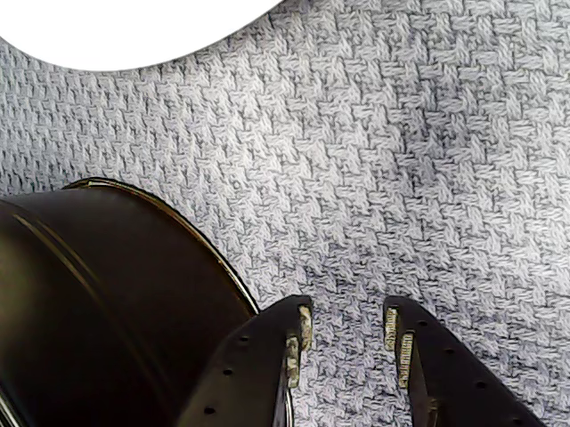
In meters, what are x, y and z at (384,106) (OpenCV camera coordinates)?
(0.017, -0.028, 0.130)

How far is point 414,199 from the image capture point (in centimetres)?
13.3

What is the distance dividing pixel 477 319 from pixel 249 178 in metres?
0.08

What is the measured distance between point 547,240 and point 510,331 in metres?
0.03

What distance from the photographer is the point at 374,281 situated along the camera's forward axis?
0.15m

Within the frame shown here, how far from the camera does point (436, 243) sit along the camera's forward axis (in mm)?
134

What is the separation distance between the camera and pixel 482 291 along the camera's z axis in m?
0.13

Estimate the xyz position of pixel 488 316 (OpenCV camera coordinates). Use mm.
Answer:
(49, 31, 133)

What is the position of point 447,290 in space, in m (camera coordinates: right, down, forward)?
(0.037, 0.023, 0.137)

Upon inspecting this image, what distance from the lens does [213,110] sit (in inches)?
6.10

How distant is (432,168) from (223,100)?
0.229 feet

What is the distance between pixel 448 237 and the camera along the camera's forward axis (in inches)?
5.19

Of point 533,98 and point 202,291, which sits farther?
point 202,291

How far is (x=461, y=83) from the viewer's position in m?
0.12

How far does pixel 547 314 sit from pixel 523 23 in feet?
0.26

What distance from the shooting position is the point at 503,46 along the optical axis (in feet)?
0.36

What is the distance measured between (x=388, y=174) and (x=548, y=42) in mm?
59

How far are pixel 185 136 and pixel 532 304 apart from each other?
4.92 inches

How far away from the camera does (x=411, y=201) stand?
13.4cm
